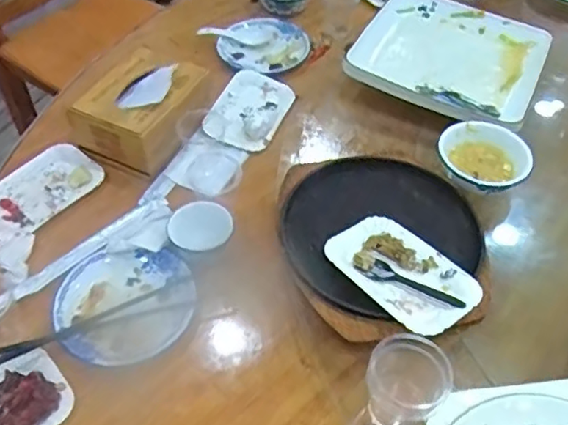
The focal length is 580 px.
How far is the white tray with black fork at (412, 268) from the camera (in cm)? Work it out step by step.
Opposite edges: (344, 230), (461, 318)
Physical size ≈ 15.4 cm
Apparent size = √((461 − 344)² + (318 − 230)²) = 146 px
Depth = focal length × physical size ÷ apparent size = 580 × 15.4 ÷ 146 = 61.2 cm
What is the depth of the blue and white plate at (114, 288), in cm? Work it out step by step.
Opposite edges: (52, 308), (194, 308)
Physical size ≈ 16.1 cm
Apparent size = 194 − 52 = 142 px
Depth = focal length × physical size ÷ apparent size = 580 × 16.1 ÷ 142 = 65.8 cm
